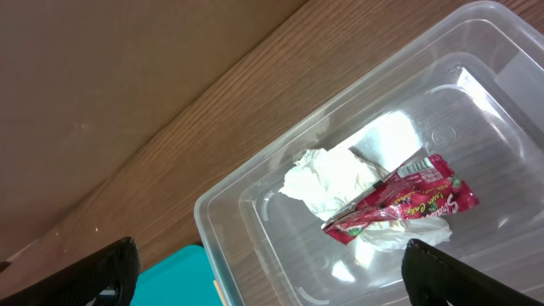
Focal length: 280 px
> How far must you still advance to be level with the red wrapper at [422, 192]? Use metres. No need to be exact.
around 0.14 metres
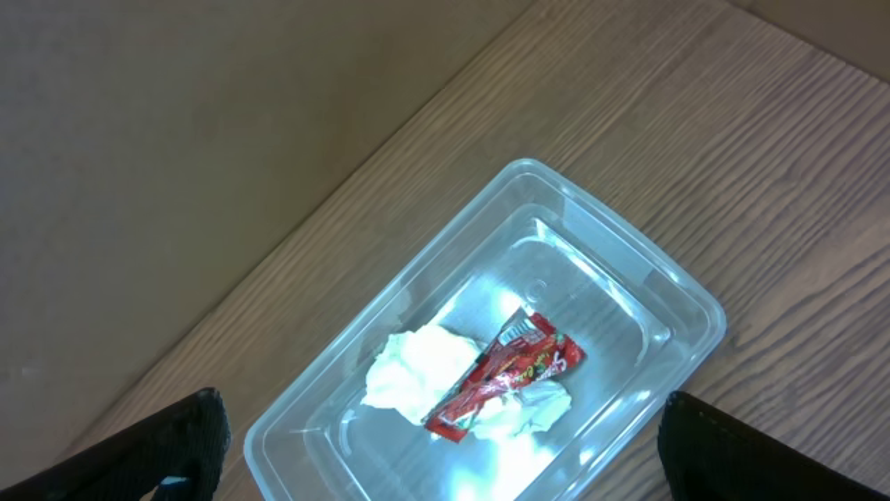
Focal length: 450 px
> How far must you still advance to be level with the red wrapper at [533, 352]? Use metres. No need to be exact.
around 0.22 metres
